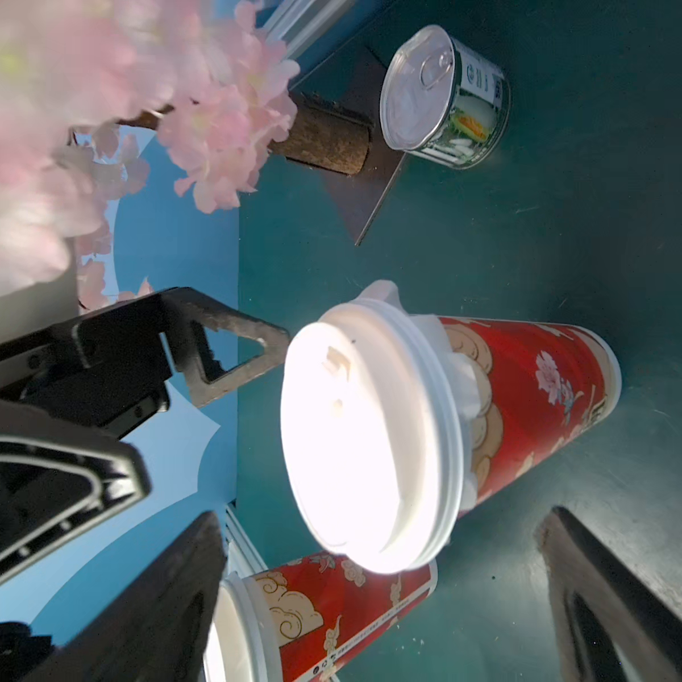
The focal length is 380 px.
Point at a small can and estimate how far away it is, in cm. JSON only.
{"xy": [443, 91], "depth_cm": 25.3}
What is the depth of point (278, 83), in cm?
18.9
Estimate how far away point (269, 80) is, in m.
0.18
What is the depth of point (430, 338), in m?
0.12
